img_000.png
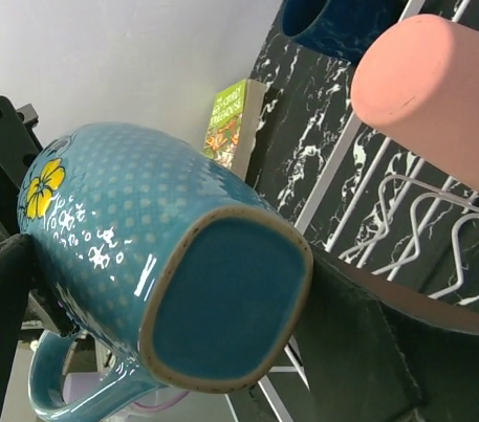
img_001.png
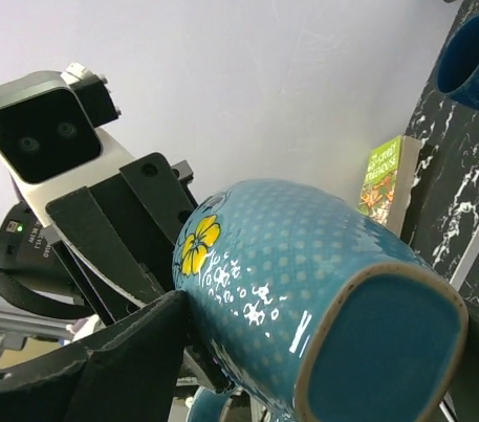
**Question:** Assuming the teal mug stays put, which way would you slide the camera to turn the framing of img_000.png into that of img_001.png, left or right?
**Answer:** left

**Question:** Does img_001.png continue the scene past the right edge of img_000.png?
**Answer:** no

